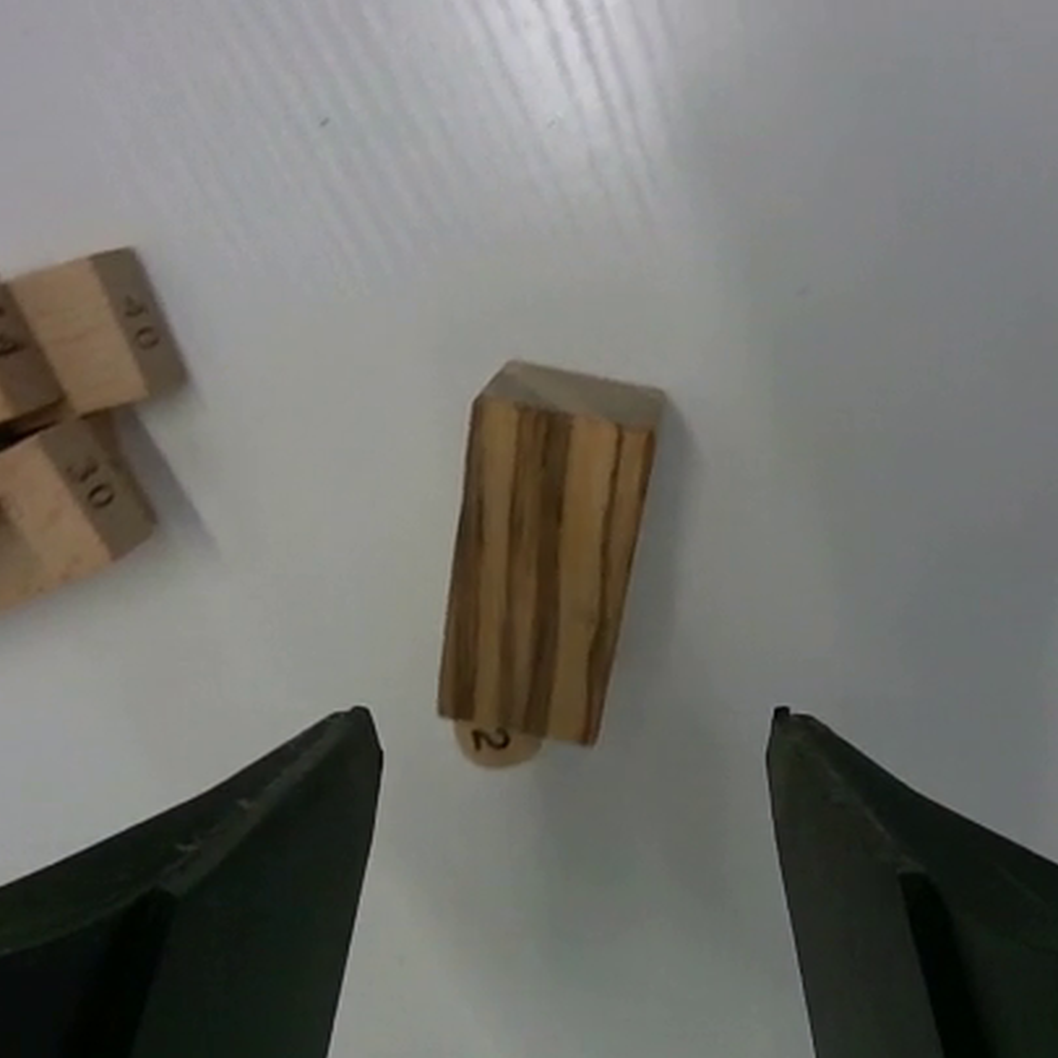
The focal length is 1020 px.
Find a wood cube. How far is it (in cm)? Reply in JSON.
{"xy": [561, 446], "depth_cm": 16.0}
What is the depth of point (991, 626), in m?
0.197
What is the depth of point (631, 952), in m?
0.241
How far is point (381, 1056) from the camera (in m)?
0.264
